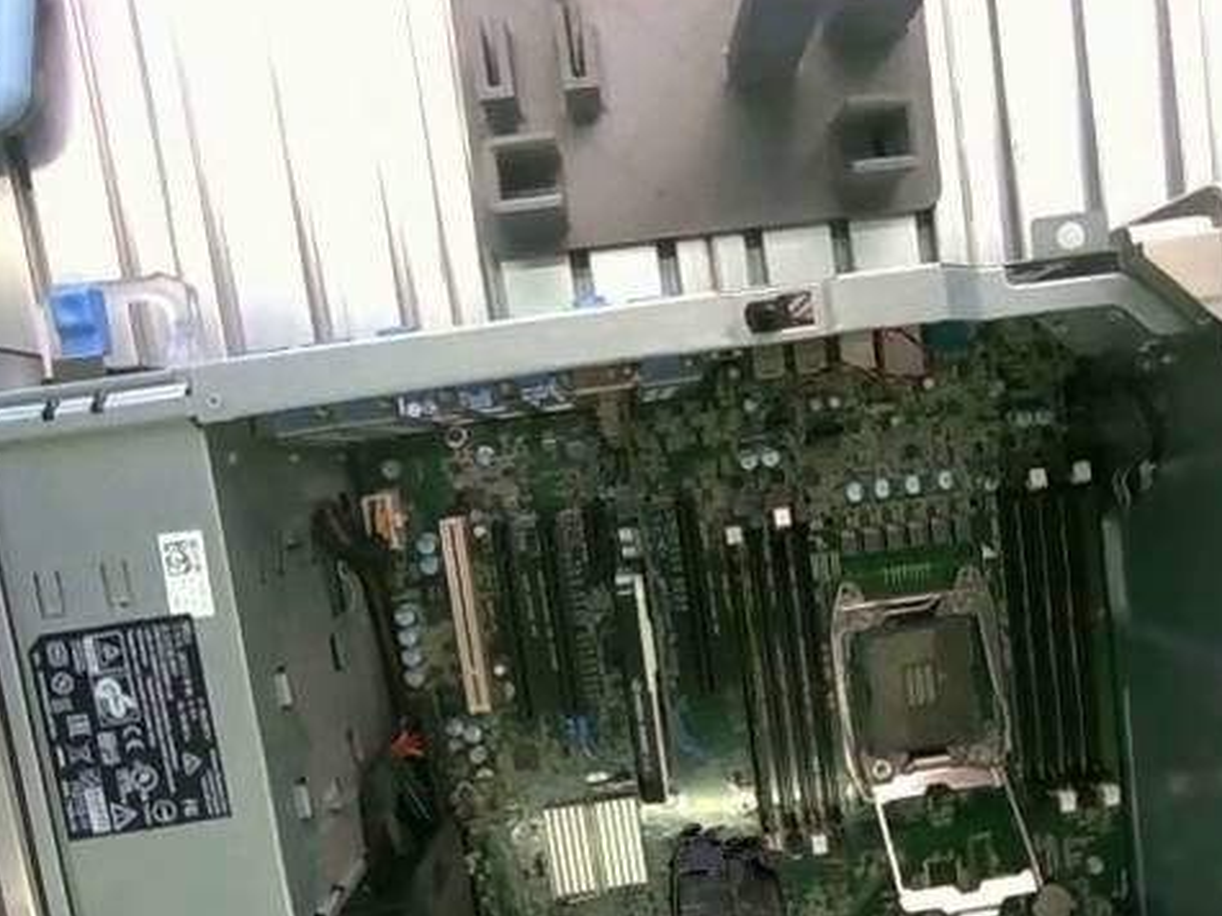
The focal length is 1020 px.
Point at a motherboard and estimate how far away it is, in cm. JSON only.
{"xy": [749, 608], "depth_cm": 45.4}
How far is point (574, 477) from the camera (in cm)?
44.7
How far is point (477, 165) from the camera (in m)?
0.45
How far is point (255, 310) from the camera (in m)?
0.45
